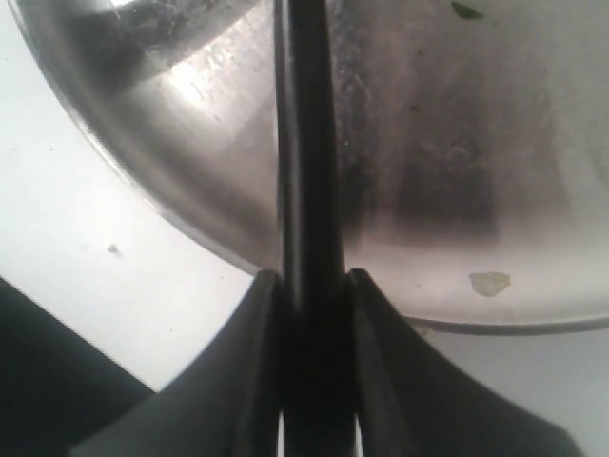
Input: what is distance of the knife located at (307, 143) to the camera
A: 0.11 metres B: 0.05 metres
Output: A
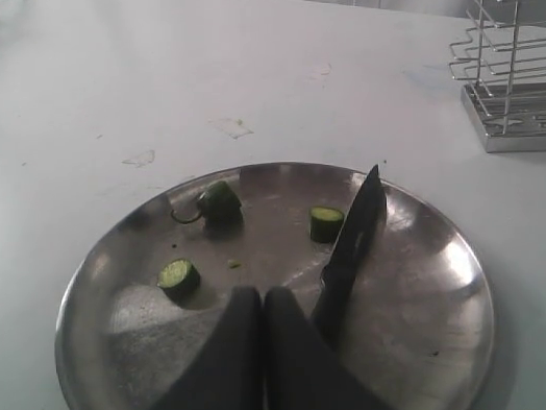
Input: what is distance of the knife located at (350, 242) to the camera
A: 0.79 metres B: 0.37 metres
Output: B
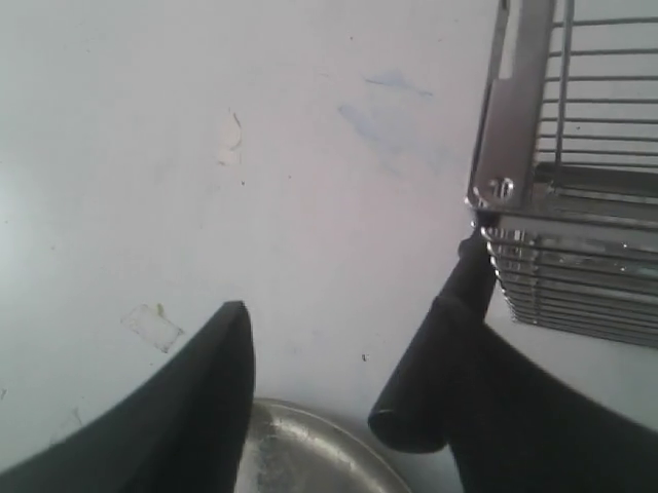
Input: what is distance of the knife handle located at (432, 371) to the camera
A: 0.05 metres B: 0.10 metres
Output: B
